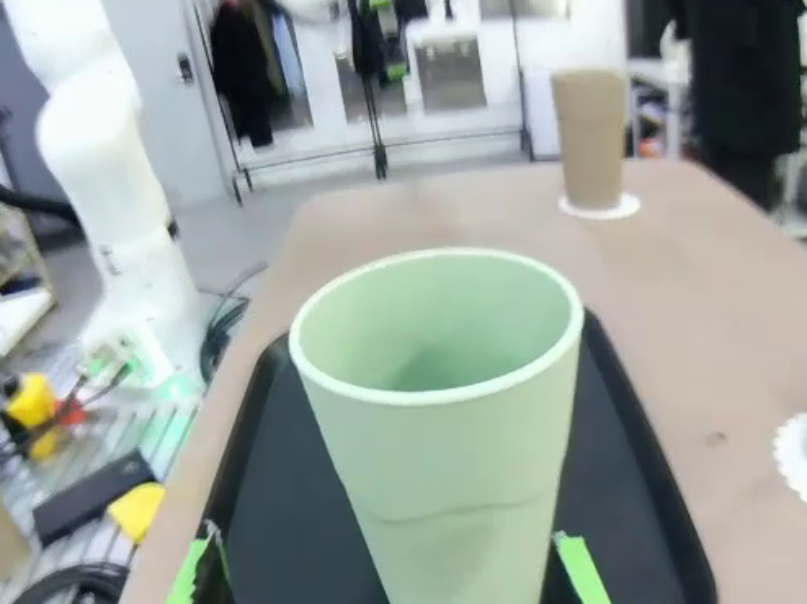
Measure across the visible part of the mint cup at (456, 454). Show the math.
Physical span ≈ 7.3 cm
Edge pixels: (349, 496), (571, 410)
Span in pixels = √((571 - 349)² + (496 - 410)²) = 238 px
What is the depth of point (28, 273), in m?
3.098
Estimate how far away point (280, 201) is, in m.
3.540
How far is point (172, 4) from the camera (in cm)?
314.0
